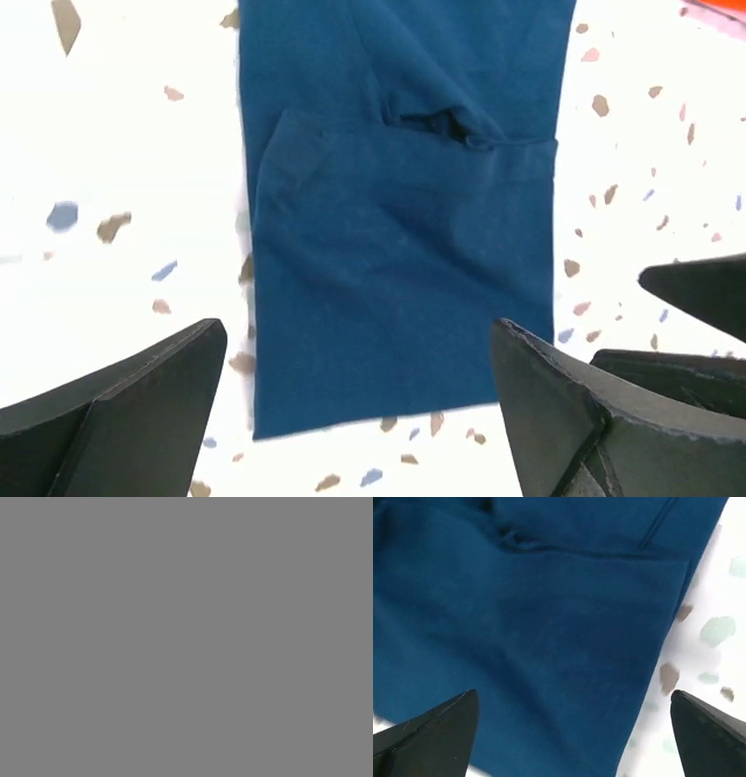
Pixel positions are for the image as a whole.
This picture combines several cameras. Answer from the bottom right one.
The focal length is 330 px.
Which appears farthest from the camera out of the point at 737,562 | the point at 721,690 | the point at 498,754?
the point at 498,754

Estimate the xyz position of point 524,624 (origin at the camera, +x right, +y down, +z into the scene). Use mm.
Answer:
(-20, -7, 197)

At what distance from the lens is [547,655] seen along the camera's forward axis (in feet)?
0.641

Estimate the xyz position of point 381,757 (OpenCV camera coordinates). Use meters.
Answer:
(-0.041, 0.028, 0.078)

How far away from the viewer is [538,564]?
0.184 m

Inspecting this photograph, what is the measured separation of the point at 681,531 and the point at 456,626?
0.484ft

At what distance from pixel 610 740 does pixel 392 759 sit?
0.144 m

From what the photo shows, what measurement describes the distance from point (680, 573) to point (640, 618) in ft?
0.099

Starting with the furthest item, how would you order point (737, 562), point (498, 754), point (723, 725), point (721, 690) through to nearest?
point (498, 754) > point (721, 690) > point (737, 562) > point (723, 725)

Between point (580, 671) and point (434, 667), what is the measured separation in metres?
0.104

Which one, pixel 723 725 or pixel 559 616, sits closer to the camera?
pixel 723 725

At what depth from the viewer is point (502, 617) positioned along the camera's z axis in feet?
0.659

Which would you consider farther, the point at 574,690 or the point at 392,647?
the point at 392,647

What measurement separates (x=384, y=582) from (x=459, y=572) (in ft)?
0.191

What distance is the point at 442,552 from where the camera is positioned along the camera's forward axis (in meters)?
0.214

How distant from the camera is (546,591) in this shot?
189 mm

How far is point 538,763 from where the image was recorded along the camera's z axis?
0.718 ft

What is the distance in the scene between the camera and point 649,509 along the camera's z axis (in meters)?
0.170

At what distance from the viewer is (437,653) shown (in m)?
0.225

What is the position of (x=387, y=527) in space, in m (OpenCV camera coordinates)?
(-0.108, -0.068, 0.218)

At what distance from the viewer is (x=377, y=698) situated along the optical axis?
27.6 centimetres

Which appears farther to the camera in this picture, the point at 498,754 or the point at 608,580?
the point at 498,754

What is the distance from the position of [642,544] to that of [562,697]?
9.8 centimetres
